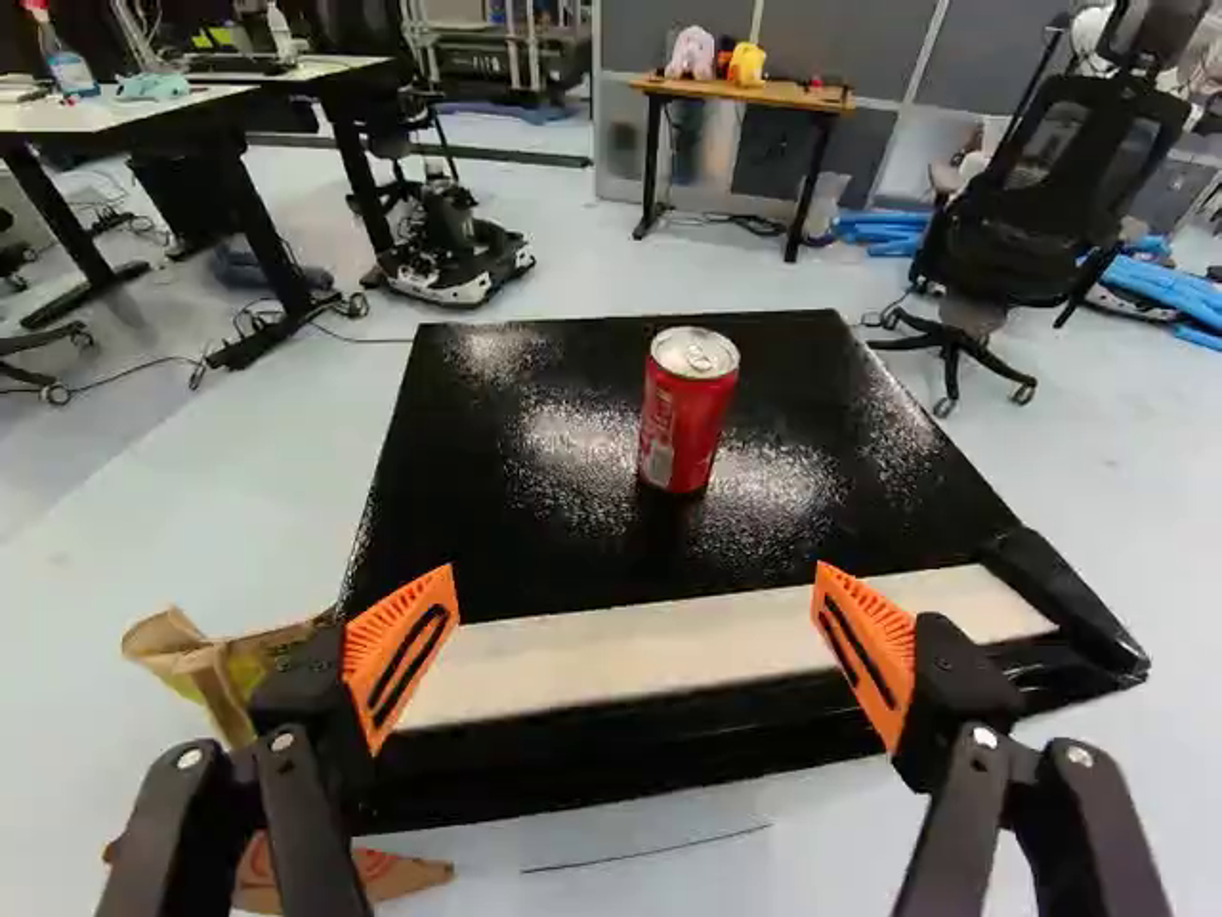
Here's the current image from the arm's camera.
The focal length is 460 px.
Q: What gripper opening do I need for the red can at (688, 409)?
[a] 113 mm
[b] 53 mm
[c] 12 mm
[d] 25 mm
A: [b]
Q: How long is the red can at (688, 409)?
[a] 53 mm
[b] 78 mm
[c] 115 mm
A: [c]
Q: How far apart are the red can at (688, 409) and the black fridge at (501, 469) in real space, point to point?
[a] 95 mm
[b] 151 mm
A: [b]
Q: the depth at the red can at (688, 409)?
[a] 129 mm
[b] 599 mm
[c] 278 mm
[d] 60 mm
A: [c]
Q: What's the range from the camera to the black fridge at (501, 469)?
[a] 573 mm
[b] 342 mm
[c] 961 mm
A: [b]
